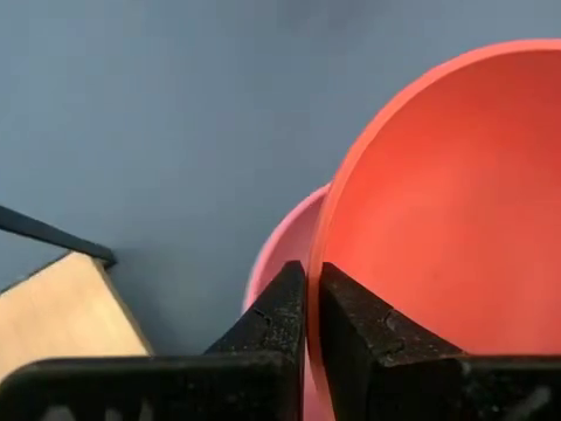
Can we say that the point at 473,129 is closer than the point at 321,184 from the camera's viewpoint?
Yes

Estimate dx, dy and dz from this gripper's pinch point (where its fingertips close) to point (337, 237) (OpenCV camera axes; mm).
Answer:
(9, -12, 8)

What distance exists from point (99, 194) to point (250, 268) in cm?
11.7

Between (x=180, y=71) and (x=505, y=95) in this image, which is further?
(x=180, y=71)

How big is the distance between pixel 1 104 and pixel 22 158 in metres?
0.045

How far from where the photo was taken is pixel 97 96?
0.917 ft

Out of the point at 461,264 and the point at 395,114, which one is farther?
the point at 461,264

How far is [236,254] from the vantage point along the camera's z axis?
264 millimetres

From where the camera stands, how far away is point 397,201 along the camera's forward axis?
127mm

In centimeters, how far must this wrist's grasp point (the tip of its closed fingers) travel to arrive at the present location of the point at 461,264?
6.1

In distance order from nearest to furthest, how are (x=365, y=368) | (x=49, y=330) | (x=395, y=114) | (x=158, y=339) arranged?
(x=365, y=368), (x=395, y=114), (x=49, y=330), (x=158, y=339)

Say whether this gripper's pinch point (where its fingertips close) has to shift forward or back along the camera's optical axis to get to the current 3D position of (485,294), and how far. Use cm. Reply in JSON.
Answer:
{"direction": "forward", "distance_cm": 2.7}

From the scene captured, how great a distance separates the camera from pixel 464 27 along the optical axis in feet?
1.120

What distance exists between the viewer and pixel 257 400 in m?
0.036

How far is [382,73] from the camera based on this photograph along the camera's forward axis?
0.318 metres

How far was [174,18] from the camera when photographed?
0.993ft

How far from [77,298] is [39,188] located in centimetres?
10.2

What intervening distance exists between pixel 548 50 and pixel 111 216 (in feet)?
0.816

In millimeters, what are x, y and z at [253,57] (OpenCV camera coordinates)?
(-22, -122, 303)

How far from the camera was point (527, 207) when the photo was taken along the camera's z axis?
0.134 meters

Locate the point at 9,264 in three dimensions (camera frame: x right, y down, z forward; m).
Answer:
(-0.174, 0.035, 0.238)

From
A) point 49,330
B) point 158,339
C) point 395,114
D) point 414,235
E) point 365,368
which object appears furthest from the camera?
point 158,339

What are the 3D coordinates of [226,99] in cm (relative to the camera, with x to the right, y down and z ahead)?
(-4.2, -8.5, 29.2)

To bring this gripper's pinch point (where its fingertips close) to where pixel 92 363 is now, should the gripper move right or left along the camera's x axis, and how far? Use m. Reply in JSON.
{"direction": "left", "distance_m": 0.026}

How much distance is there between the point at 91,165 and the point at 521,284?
262mm

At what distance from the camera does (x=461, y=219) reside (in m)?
0.133

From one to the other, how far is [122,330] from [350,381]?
16.3 centimetres
